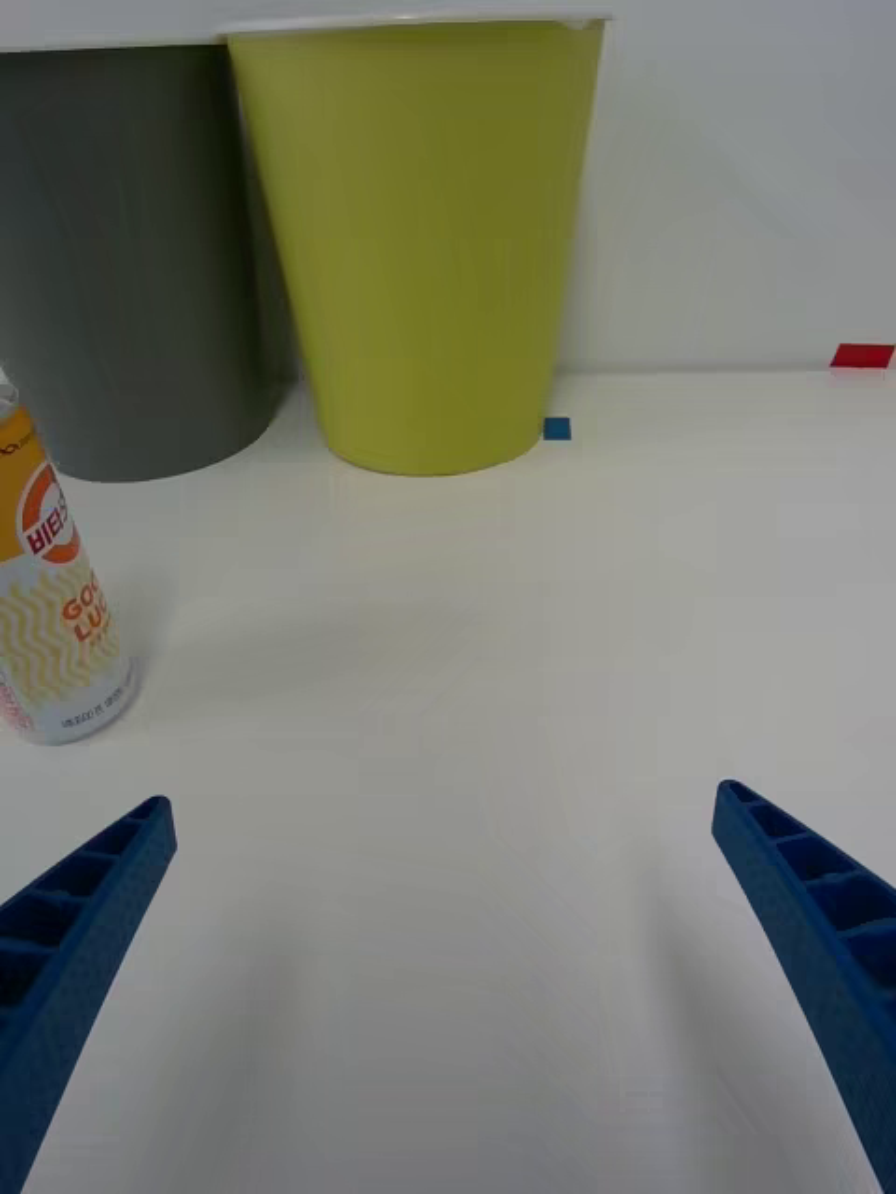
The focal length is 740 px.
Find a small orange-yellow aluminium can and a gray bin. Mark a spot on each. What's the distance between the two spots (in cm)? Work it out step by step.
Small orange-yellow aluminium can: at (60, 653), depth ≈ 26.9 cm
Gray bin: at (131, 295), depth ≈ 40.5 cm
Offset in the image plane ≈ 19.3 cm
Depth offset = 40.5 - 26.9 = 13.6 cm
Distance = sqrt(offset in the image plane^2 + depth offset^2) = sqrt(19.3^2 + 13.6^2) = 23.6 cm
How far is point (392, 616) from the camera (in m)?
0.35
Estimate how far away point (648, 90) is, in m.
0.48
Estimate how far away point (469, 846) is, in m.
0.25
